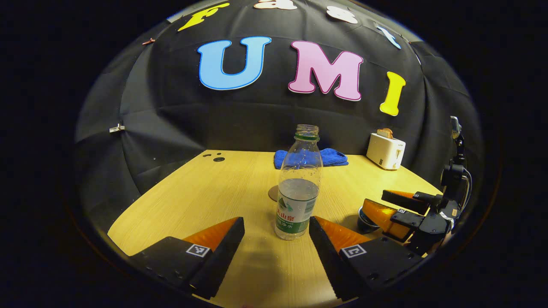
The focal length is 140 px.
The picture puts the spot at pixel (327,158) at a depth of fifty-six centimetres.
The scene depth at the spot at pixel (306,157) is sixteen centimetres.
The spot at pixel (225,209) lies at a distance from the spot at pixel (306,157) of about twenty-five centimetres.
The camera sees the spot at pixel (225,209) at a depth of thirty centimetres.
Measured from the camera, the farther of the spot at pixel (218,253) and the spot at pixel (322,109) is the spot at pixel (322,109).
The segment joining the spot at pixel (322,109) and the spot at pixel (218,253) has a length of sixty-three centimetres.
